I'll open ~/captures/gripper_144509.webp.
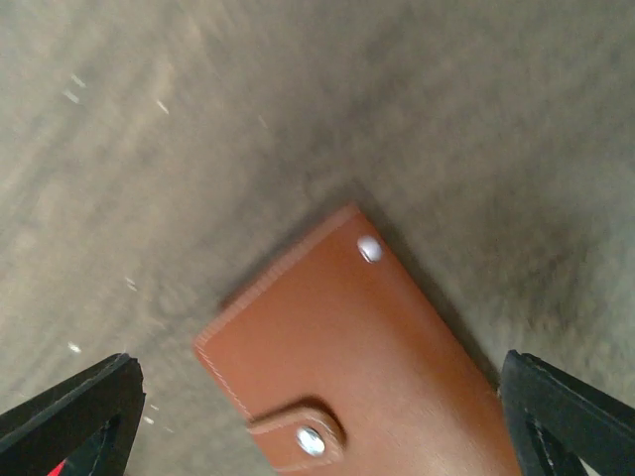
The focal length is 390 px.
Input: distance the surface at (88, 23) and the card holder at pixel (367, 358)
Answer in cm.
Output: 17.8 cm
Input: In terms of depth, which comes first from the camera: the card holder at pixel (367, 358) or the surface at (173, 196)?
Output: the card holder at pixel (367, 358)
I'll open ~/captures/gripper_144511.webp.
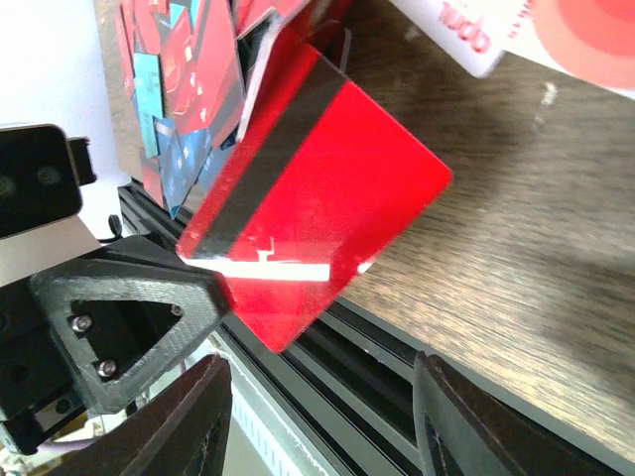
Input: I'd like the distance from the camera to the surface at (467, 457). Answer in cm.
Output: 6.6 cm
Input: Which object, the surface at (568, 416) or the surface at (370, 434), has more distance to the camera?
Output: the surface at (370, 434)
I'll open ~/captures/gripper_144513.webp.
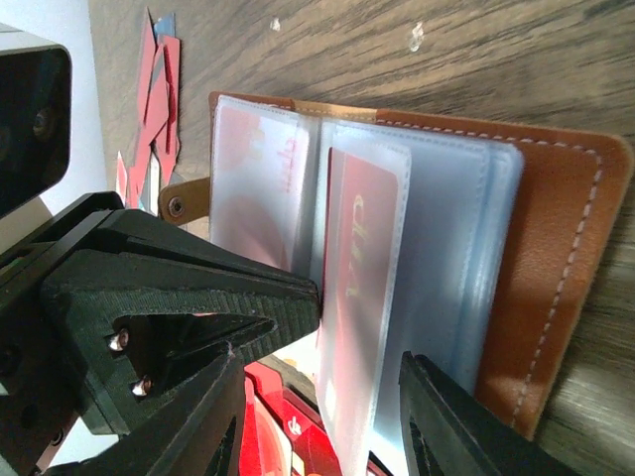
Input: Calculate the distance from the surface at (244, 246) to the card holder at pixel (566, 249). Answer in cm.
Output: 11.9 cm
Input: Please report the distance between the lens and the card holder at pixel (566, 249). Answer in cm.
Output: 7.1 cm
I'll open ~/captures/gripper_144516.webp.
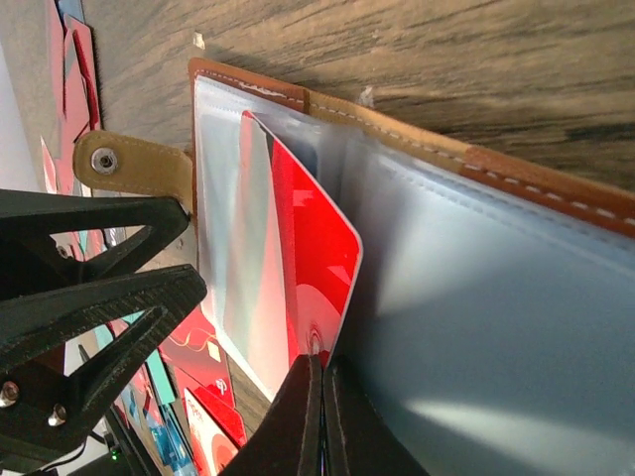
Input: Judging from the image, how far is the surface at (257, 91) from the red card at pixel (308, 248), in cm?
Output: 4.8 cm
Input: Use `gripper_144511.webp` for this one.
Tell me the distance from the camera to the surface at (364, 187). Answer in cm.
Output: 10.3 cm
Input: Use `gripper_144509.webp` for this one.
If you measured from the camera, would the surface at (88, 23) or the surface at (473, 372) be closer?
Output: the surface at (473, 372)
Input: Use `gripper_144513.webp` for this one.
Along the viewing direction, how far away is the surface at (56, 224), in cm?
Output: 13.9 cm
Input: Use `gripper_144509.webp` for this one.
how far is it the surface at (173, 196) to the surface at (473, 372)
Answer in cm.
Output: 12.8 cm
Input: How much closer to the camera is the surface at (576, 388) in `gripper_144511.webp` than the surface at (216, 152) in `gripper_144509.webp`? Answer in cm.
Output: 4.9 cm
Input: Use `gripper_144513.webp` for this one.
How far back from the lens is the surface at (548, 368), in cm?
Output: 7.7 cm
